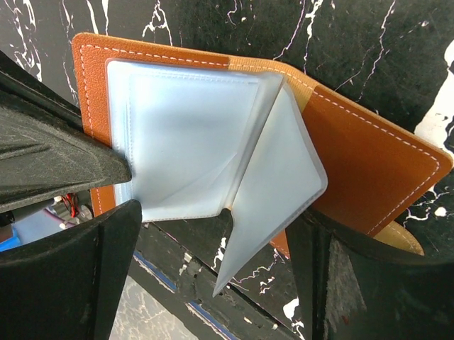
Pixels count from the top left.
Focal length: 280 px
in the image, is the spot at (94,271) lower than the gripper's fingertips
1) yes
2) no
1
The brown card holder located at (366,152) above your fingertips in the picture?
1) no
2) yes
2
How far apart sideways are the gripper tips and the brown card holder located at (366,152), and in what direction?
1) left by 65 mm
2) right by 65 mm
2
